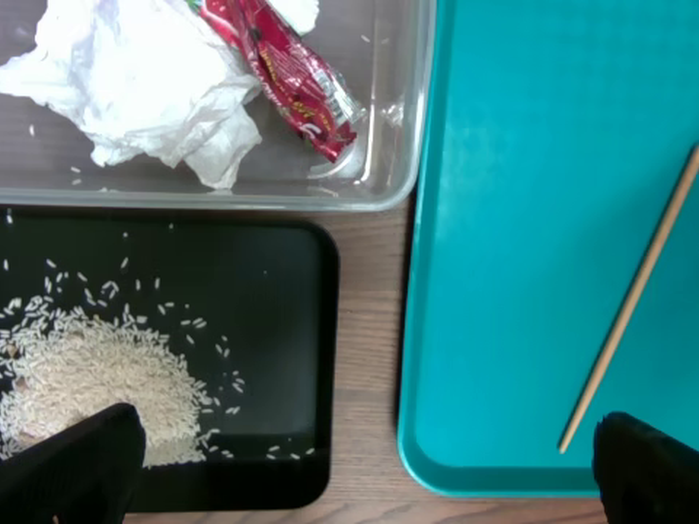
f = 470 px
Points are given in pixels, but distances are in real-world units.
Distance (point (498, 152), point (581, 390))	0.188 m.
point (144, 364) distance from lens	0.320 m.
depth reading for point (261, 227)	0.311 m.
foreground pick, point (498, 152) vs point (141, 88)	Point (141, 88).
